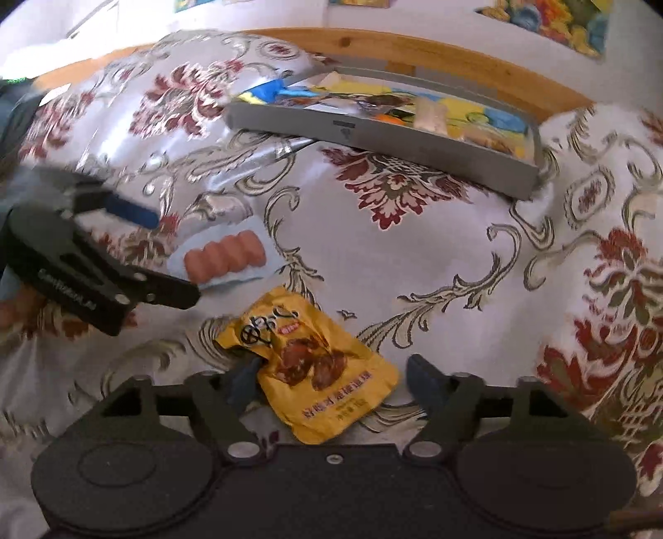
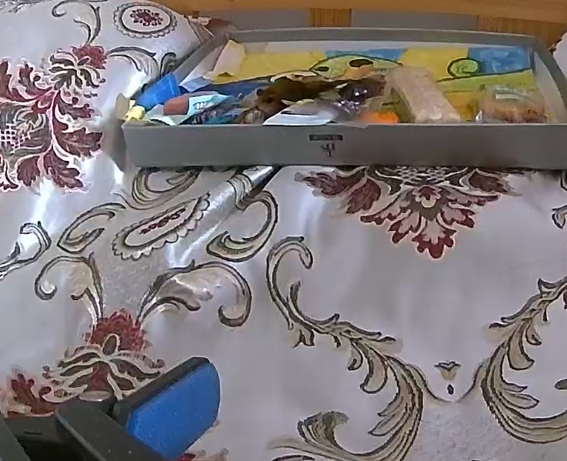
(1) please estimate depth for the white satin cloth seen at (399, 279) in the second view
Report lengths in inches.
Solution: The depth is 13.5 inches.
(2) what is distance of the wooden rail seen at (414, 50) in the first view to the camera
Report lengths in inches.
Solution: Maybe 15.4 inches.
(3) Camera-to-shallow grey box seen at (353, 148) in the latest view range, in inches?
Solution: Maybe 16.0 inches.
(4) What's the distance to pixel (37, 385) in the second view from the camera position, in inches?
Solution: Maybe 12.0 inches.
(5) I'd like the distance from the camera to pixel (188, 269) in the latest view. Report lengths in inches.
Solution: I'd say 13.9 inches.
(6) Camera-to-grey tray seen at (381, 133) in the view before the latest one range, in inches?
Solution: Roughly 10.1 inches.
